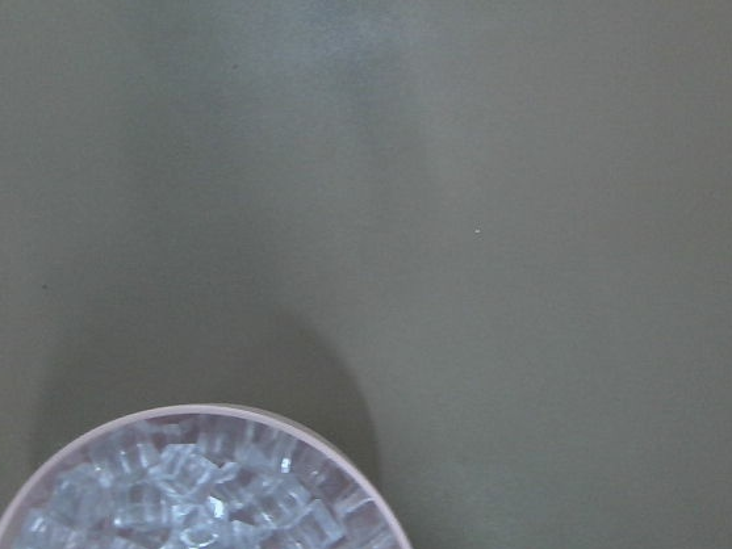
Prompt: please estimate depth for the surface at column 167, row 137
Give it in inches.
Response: 14.0 inches

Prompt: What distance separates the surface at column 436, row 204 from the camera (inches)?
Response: 14.1 inches

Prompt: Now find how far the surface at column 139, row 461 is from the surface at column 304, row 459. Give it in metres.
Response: 0.076 metres

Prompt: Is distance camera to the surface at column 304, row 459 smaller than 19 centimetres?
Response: nope

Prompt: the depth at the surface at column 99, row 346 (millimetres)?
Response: 358 millimetres

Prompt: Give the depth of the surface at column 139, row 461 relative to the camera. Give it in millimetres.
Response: 281 millimetres

